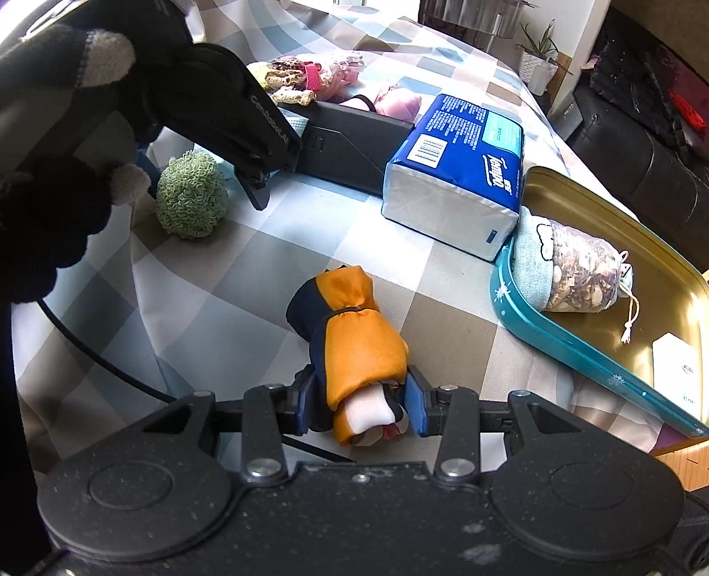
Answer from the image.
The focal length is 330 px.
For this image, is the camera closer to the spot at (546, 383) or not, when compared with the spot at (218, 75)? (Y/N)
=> N
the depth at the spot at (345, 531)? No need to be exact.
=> 0.04 m
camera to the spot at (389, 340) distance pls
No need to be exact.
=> 0.13 m
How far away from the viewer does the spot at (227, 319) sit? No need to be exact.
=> 0.20 m
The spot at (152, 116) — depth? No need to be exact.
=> 0.11 m
